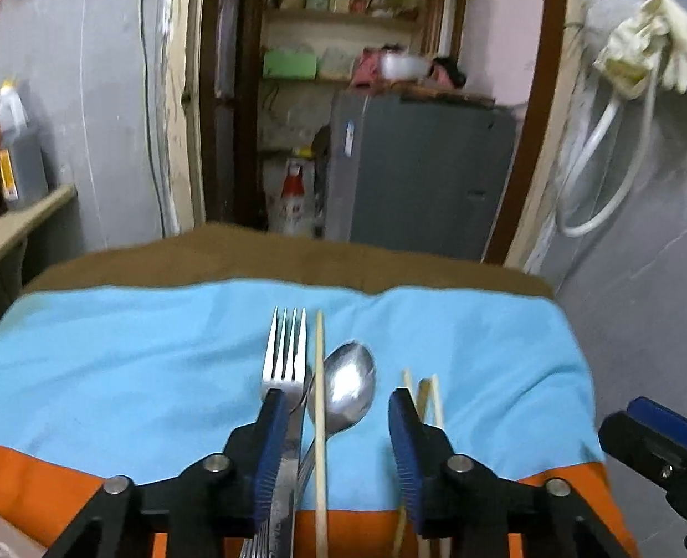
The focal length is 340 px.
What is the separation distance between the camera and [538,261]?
683mm

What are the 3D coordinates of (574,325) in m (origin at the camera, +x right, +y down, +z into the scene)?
(0.535, 0.093, 0.650)

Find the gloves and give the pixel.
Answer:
(676, 57)

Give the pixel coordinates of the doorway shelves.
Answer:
(344, 5)

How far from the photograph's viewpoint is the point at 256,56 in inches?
53.23

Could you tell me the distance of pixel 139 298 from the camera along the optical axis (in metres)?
0.216

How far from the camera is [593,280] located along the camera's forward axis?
1.960ft

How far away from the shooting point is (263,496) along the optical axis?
7.2cm

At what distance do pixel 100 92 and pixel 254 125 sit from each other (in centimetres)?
125.5

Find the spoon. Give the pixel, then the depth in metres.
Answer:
[348,384], 0.181 metres

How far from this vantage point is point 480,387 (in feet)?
0.645

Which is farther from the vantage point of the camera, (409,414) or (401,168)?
(401,168)

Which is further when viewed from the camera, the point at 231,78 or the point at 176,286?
the point at 231,78

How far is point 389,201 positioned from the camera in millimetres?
975

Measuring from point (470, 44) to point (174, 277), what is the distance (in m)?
1.570

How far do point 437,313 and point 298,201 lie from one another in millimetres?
1358

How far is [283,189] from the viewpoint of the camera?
4.892 feet

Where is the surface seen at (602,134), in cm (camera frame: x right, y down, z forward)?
(41.7, -24.7, 39.6)

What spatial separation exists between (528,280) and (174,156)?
56.1 cm

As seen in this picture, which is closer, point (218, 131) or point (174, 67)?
point (174, 67)
